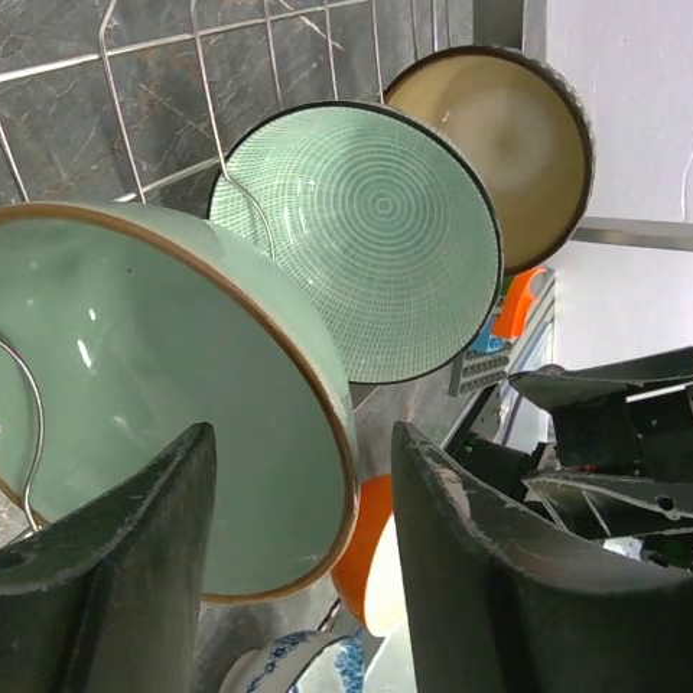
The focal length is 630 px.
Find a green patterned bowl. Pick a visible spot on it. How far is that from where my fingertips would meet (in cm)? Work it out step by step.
Where the fingertips would meet: at (300, 426), depth: about 14.9 cm
Green patterned bowl: at (368, 194), depth: about 22.0 cm
Forward = object depth - fingertip depth = 22.0 - 14.9 = 7.1 cm
Right of the fingertips: about 2.3 cm
Down from the fingertips: about -7.3 cm
Straight-line distance = sqrt(forward^2 + right^2 + down^2) = sqrt(7.1^2 + 2.3^2 + (-7.3)^2) = 10.4 cm
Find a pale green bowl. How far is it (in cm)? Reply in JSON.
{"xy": [165, 331], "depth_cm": 16.1}
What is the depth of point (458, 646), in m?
0.07
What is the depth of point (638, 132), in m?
0.64
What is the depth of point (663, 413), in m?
0.41
